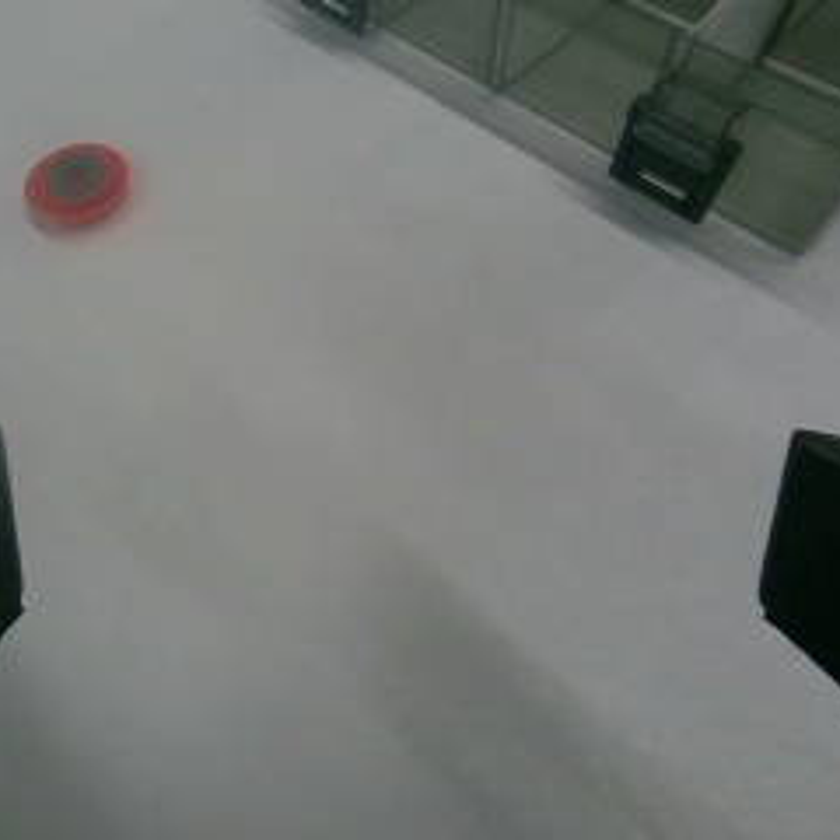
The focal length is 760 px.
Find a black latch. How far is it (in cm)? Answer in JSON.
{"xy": [673, 162], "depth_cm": 18.3}
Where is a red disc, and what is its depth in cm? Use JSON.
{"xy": [82, 176], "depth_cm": 21.2}
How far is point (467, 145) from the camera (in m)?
0.217
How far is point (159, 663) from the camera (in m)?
0.154
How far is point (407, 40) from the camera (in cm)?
23.7
